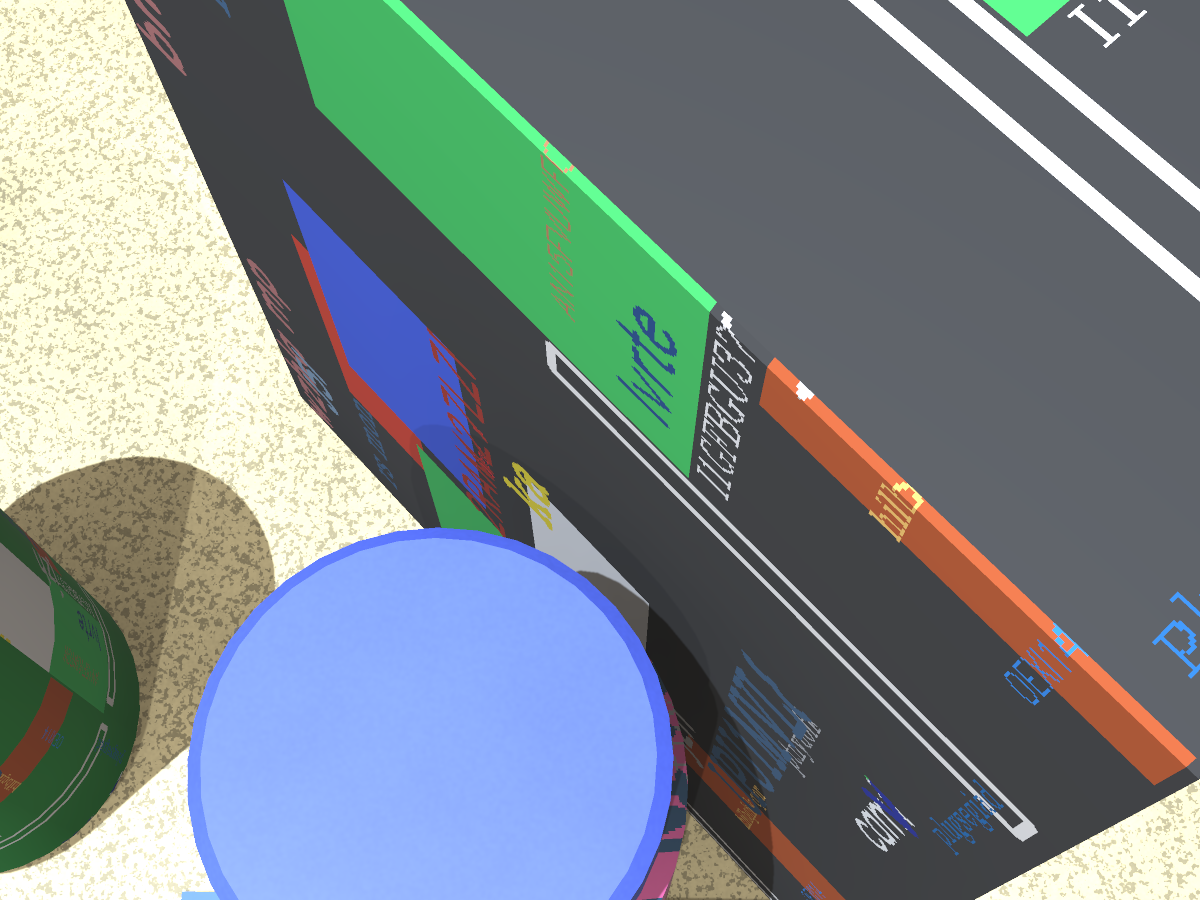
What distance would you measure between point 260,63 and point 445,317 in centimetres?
3.9

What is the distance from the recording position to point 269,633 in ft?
0.672

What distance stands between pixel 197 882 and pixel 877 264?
0.807ft

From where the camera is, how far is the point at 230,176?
0.875 feet

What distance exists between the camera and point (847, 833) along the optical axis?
23.8 centimetres

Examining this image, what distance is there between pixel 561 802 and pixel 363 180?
77 mm

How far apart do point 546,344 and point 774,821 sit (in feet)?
0.388

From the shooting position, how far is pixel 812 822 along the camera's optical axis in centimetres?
25.2

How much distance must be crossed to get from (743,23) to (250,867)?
11.0 cm

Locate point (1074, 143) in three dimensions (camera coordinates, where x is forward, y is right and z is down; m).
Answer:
(0.147, 0.041, -0.027)

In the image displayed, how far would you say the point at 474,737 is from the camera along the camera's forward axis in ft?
0.657

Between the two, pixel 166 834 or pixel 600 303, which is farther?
pixel 166 834

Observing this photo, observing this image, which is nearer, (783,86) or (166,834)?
(783,86)

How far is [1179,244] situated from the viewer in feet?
0.470

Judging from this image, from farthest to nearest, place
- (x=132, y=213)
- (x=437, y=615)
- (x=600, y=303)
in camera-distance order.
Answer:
(x=132, y=213) > (x=437, y=615) > (x=600, y=303)

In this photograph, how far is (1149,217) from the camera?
14.4cm

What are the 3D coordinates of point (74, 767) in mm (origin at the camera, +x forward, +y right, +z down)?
(317, -98, 59)

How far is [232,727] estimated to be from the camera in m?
0.201

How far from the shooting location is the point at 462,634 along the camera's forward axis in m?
0.205

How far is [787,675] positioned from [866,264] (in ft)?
0.247

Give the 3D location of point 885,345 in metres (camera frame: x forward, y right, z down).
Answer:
(0.140, 0.024, -0.009)

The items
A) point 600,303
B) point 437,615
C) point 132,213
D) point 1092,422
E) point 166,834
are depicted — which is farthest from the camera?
point 132,213

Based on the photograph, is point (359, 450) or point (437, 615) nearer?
point (437, 615)
